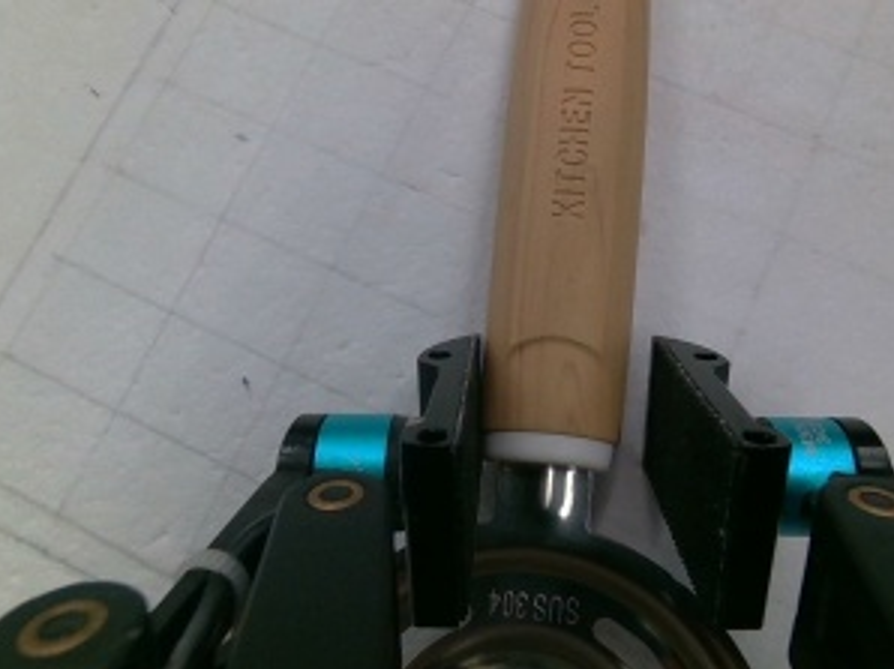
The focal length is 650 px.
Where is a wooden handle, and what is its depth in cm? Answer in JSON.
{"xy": [568, 223], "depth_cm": 9.2}
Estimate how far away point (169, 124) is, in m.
0.12
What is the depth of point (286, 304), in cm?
11.3
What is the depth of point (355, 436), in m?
0.08
